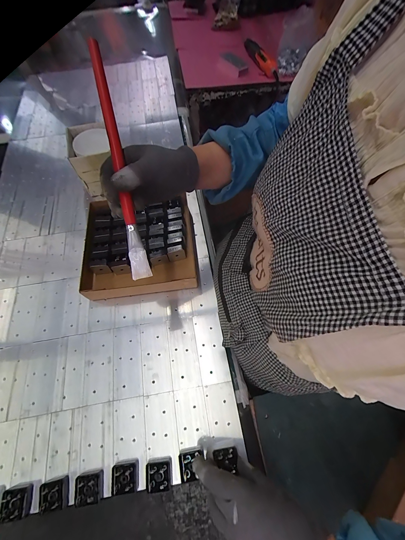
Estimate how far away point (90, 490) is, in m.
0.32
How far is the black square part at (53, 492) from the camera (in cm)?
32.6
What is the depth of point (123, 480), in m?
0.33
